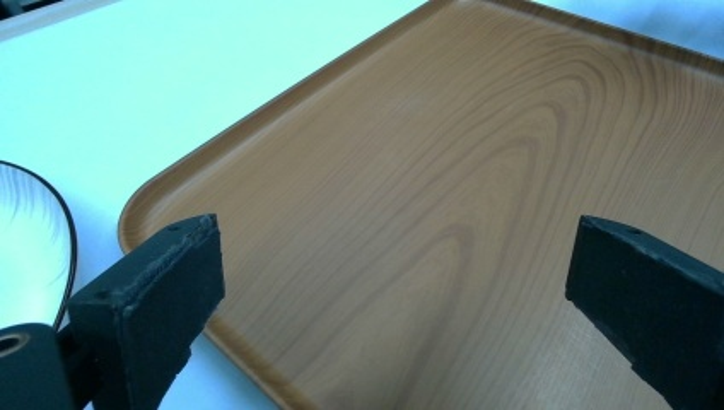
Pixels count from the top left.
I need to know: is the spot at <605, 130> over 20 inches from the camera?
nope
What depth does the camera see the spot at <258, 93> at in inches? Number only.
10.6
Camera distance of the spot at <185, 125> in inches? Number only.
9.7
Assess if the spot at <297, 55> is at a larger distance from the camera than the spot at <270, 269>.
yep
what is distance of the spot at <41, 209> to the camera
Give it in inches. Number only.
6.8
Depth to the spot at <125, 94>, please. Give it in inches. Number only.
10.4
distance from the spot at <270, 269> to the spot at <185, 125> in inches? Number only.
5.2
